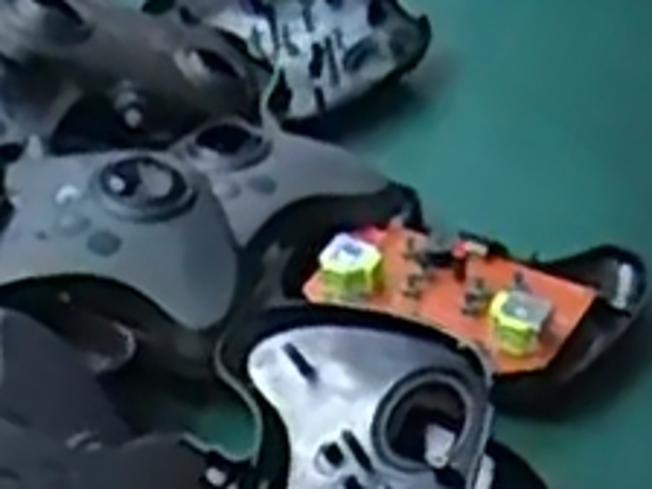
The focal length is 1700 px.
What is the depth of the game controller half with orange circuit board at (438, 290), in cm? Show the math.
Opposite edges: (261, 231), (625, 334)
Real size ≈ 13.4 cm
Size in the image = √((625 − 261)² + (334 − 231)²) = 378 px
Distance = focal length × real size / size in the image = 1700 × 13.4 / 378 = 60.3 cm
